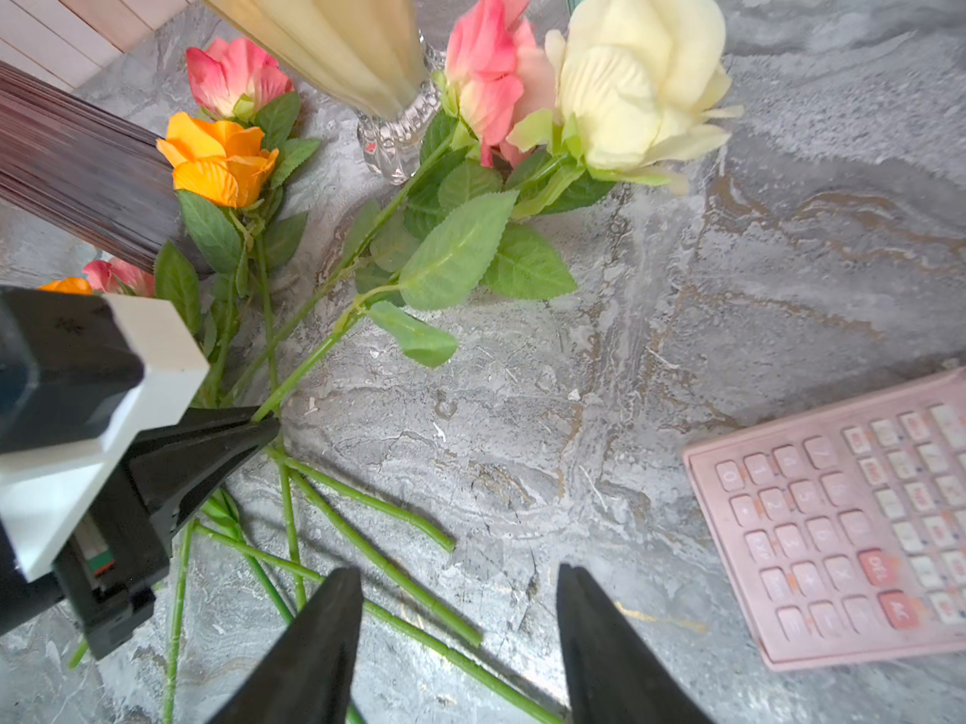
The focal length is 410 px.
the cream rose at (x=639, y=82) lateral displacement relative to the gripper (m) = right 0.064
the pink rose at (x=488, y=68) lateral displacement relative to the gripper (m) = right 0.011
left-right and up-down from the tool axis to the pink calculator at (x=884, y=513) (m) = right 0.156, down 0.027
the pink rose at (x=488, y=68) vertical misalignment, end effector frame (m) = up 0.118
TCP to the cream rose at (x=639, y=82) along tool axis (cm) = 11.3
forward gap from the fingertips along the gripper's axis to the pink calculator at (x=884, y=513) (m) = 0.049
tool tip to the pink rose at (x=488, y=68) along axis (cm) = 17.7
